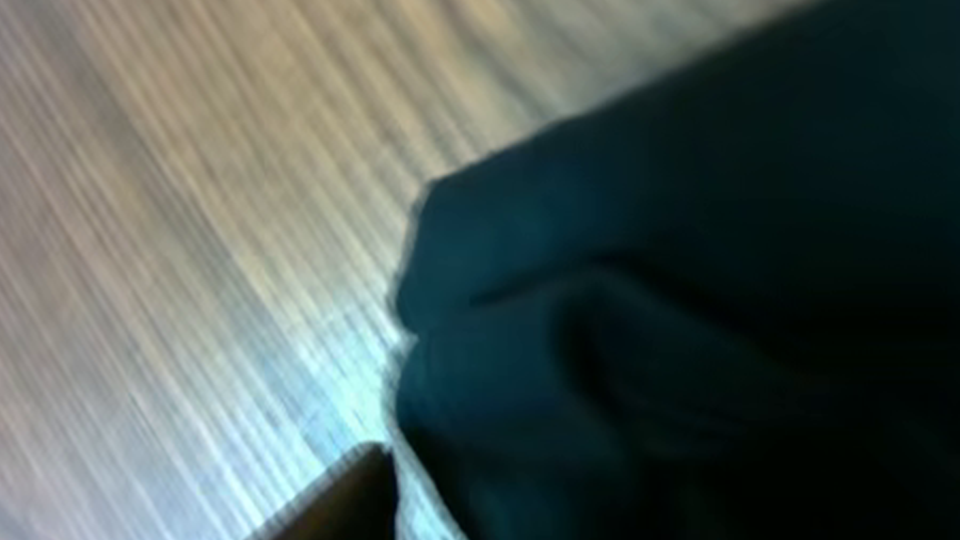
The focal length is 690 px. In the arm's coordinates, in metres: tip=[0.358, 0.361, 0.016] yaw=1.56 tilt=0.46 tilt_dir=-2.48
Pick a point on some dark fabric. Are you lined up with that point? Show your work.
Dark fabric: at (809, 376)
Where the gripper would land: (559, 442)
Gap right in the image ≈ 0.037 m
Gap up in the image ≈ 0.012 m
Image right, in the arm's axes = (cos(yaw), sin(yaw)) = (cos(1.56), sin(1.56)) = (0.011, 1.000)
Image up, in the arm's axes = (-sin(yaw), cos(yaw)) = (-1.000, 0.011)
Move = gap right × image right + gap up × image up = 0.037 × (0.011, 1.000) + 0.012 × (-1.000, 0.011) = (-0.012, 0.037) m
Target = tip + move = (0.358, 0.361) + (-0.012, 0.037) = (0.346, 0.398) m
Length of the move = √((-0.012)² + 0.037²) = 0.039 m
Lined up (within 0.02 m)? 0.039 ≥ 0.02, so no
